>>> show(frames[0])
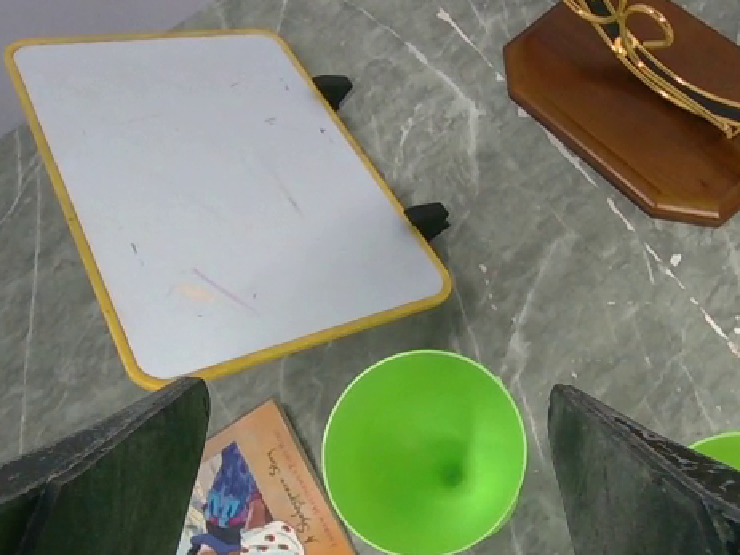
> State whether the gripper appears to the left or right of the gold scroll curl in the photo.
left
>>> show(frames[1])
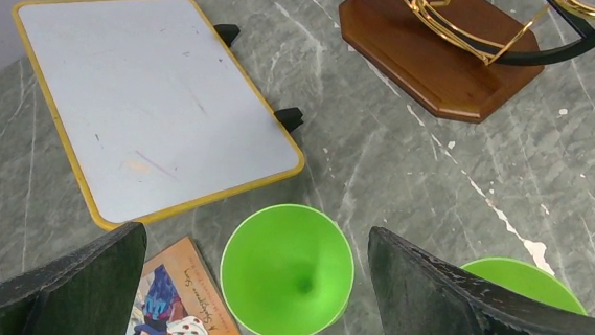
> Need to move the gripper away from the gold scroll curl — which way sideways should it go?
left
